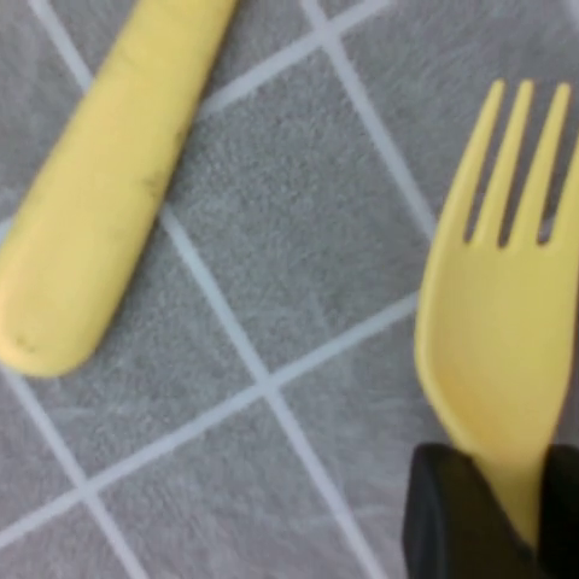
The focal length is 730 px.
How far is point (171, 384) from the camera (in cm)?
14.2
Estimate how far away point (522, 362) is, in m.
0.117
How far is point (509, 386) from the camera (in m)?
0.116
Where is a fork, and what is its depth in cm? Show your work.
Pixel: (498, 302)
Endpoints: (419, 302), (574, 319)
Size in pixels = sqrt((574 - 419)**2 + (319 - 302)**2) = 156 px
Real size ~ 2.5 cm
Distance from the camera = focal length * real size / size in pixels = 730 * 2.5 / 156 = 11.7 cm
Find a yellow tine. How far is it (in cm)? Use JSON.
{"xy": [493, 208], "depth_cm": 12.1}
